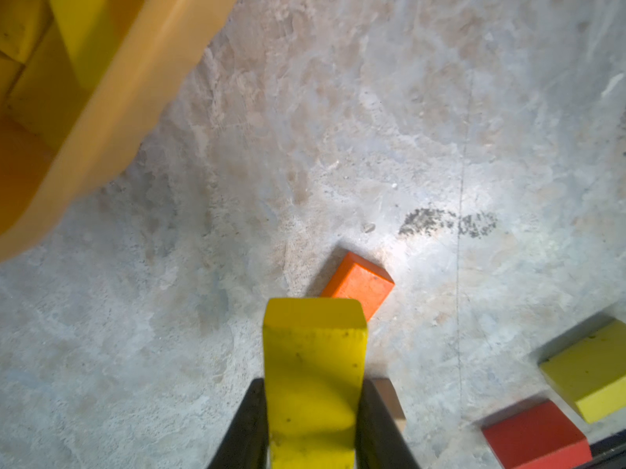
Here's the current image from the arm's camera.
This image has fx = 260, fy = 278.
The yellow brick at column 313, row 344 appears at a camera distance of 3 in.
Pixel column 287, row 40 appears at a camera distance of 4 in.
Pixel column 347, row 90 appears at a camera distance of 5 in.
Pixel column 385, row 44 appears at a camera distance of 5 in.
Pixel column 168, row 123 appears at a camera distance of 5 in.
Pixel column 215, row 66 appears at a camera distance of 4 in.
